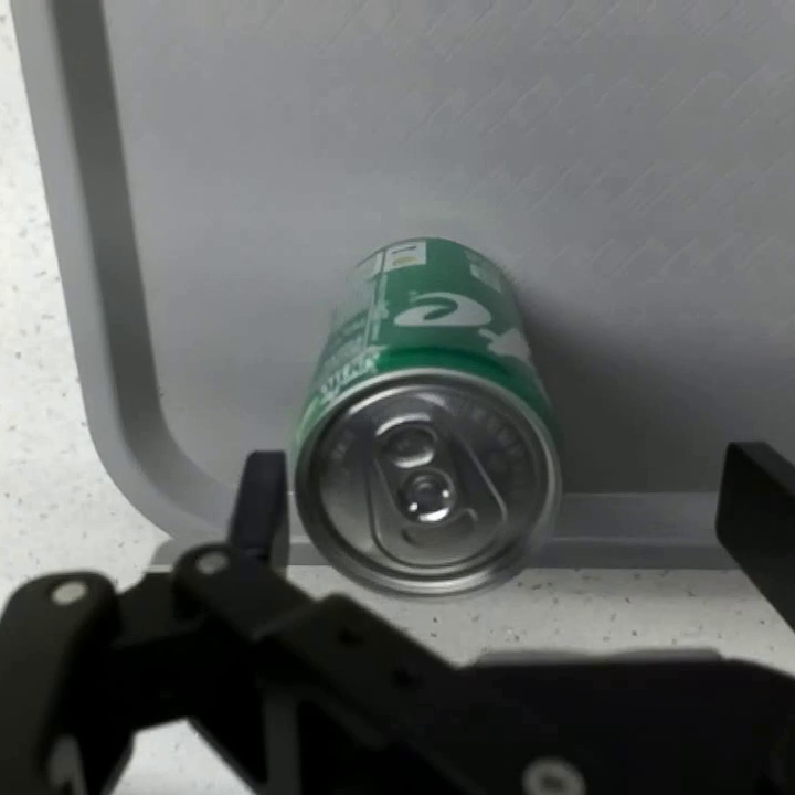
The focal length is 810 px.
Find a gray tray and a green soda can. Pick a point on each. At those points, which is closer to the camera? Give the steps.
Gray tray: at (740, 172), depth ~ 23.3 cm
Green soda can: at (426, 467), depth ~ 15.9 cm
Comparison: 15.9 < 23.3
Closer: green soda can
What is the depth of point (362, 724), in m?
0.081
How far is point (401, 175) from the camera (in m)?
0.240
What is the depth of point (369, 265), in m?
0.233
